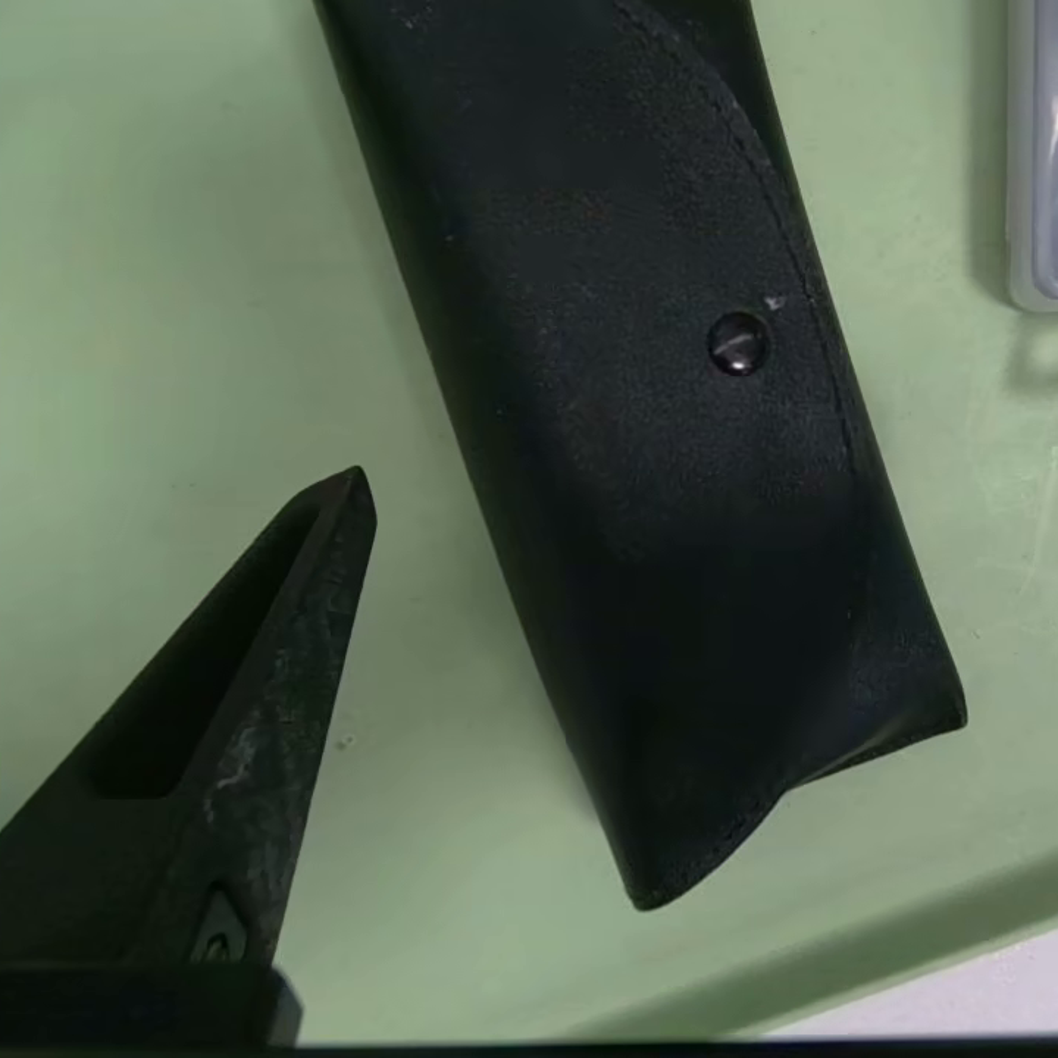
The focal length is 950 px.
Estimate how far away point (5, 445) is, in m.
0.201
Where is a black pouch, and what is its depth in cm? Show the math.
Location: (661, 441)
Edge pixels: (466, 461), (842, 340)
Size in pixels = √((842 − 466)² + (461 − 340)²) = 395 px
Physical size ≈ 6.6 cm
Depth = focal length × physical size / size in pixels = 950 × 6.6 / 395 = 15.9 cm
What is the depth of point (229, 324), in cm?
19.3
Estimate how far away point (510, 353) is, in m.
0.152
